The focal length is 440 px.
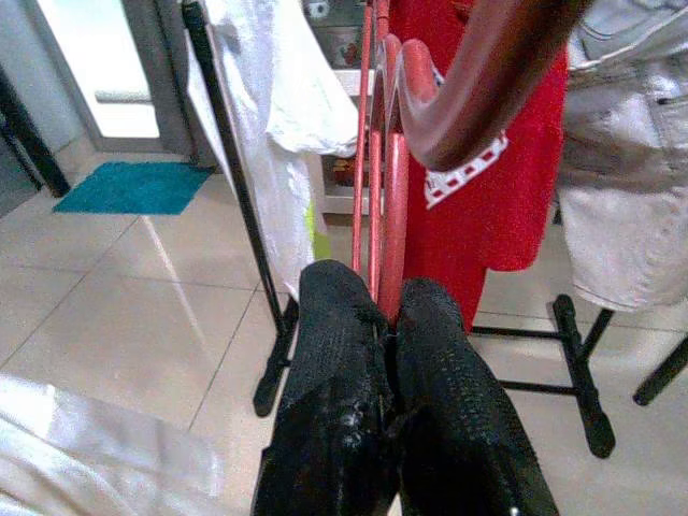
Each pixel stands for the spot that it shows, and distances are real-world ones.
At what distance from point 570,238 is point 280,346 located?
0.628 m

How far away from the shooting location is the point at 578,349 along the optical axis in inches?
35.97

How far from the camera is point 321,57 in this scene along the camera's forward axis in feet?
1.406

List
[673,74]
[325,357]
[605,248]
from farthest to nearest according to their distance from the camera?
[605,248] > [673,74] > [325,357]

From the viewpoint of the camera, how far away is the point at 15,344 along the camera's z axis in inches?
42.10

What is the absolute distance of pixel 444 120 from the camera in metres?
0.064

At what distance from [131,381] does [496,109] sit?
42.54 inches

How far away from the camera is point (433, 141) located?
6.6 cm

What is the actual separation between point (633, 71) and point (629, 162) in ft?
0.386

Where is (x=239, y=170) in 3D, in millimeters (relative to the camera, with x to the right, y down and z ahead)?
(-170, -136, 708)

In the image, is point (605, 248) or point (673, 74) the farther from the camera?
point (605, 248)

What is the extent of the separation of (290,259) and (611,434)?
2.205 feet

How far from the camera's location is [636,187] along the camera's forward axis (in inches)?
21.93

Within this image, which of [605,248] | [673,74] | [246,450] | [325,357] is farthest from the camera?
[246,450]

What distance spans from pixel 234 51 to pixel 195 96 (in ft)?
0.533

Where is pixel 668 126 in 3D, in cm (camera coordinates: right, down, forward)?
(34.6, -13.5, 45.7)

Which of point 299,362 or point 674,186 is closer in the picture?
point 299,362

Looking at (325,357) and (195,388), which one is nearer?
(325,357)

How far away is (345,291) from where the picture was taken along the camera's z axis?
8.1 cm

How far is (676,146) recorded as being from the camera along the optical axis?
0.464 metres

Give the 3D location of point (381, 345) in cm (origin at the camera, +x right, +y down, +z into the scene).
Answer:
(0.6, 1.5, 7.0)

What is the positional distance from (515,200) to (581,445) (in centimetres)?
58.7

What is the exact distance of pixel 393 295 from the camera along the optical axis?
8.3 centimetres
